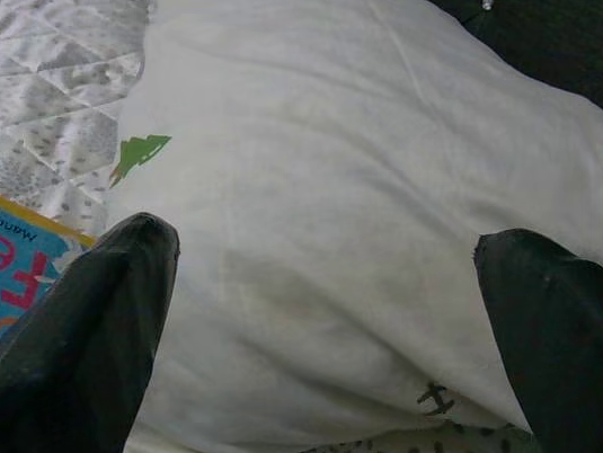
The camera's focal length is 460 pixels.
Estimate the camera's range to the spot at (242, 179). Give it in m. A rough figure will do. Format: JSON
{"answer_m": 0.22}
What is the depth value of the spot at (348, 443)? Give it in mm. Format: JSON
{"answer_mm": 256}
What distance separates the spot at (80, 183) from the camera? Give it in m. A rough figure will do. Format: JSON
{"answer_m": 0.40}
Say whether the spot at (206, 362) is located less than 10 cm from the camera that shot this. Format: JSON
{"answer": false}
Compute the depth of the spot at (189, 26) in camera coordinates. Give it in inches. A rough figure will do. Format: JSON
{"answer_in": 14}
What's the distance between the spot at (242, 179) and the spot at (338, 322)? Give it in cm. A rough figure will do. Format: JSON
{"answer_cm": 8}
